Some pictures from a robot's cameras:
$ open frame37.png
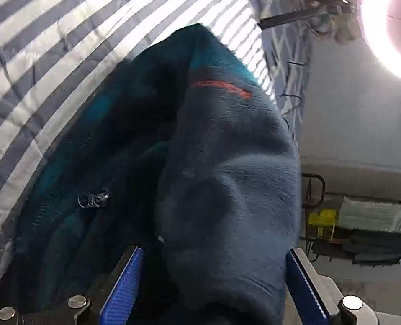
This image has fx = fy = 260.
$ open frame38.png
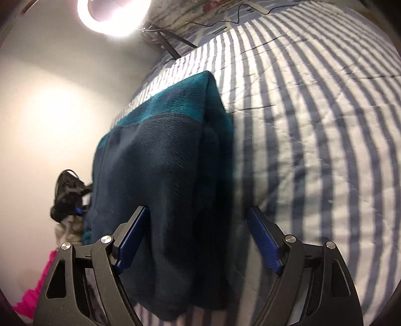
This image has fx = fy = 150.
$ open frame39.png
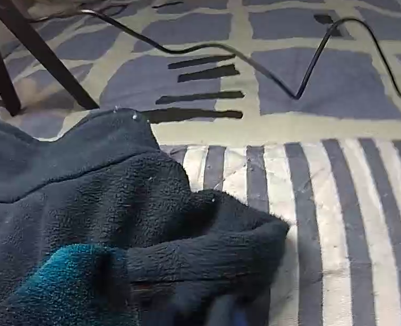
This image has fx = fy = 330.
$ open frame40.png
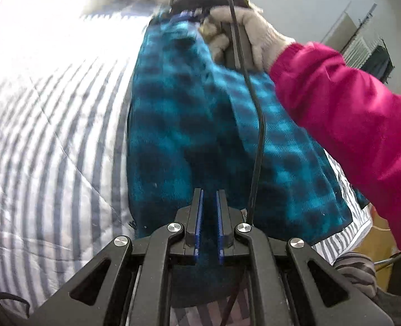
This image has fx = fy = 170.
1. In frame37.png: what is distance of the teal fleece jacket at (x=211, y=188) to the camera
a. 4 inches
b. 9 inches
a. 4 inches
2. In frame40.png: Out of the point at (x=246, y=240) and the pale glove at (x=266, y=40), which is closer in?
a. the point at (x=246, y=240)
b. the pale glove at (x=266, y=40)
a. the point at (x=246, y=240)
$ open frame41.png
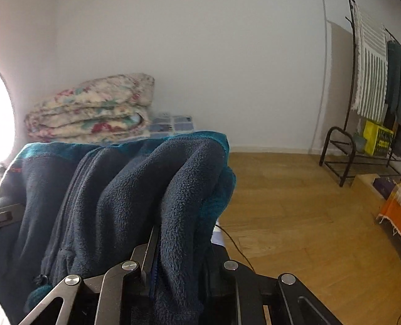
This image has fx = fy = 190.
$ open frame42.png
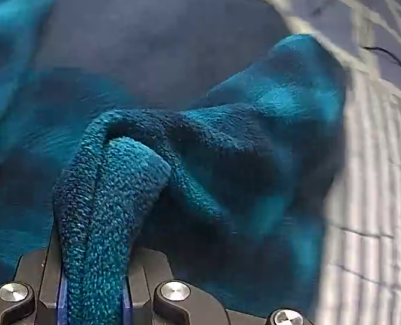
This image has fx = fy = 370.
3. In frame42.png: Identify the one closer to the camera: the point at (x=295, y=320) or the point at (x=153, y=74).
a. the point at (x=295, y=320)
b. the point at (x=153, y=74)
a. the point at (x=295, y=320)
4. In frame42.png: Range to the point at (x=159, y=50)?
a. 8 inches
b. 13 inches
a. 8 inches
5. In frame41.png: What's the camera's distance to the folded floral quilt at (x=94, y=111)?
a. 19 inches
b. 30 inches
b. 30 inches
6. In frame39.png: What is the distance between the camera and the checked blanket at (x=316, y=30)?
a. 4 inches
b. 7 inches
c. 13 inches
c. 13 inches
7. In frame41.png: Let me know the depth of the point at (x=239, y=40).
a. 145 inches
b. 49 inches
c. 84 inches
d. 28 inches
b. 49 inches
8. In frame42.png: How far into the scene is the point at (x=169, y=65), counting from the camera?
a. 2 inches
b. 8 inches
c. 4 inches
b. 8 inches
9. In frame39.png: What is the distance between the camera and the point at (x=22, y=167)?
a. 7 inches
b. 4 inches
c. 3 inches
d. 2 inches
a. 7 inches
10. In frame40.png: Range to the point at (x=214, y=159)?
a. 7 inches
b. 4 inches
a. 7 inches
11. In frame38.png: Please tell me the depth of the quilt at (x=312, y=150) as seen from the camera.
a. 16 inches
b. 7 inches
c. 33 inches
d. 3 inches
d. 3 inches
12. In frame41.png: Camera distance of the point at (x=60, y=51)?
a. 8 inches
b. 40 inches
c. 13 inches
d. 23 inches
b. 40 inches
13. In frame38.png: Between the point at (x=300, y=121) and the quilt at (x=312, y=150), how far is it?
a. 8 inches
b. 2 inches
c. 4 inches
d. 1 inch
d. 1 inch
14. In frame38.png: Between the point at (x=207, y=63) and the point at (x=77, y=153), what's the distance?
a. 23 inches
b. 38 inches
a. 23 inches
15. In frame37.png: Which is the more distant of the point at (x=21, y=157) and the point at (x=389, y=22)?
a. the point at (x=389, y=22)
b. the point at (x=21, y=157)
a. the point at (x=389, y=22)
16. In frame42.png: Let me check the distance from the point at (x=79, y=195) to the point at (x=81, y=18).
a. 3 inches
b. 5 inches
b. 5 inches
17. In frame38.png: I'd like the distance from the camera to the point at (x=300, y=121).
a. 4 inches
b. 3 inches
a. 4 inches
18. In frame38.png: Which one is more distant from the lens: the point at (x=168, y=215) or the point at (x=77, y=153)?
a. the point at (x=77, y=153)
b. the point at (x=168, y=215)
a. the point at (x=77, y=153)
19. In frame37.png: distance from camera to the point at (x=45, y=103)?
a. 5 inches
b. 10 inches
a. 5 inches
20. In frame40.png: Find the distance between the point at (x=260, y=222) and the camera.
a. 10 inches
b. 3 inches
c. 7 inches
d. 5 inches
c. 7 inches
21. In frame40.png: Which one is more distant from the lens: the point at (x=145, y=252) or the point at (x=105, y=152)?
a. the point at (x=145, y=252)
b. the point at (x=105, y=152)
b. the point at (x=105, y=152)
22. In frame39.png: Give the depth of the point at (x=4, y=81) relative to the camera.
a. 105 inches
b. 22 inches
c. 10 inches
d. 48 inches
c. 10 inches
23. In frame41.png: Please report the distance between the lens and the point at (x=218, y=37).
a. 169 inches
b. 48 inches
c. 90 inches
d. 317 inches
b. 48 inches
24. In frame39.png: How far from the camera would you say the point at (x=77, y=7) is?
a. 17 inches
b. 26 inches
b. 26 inches
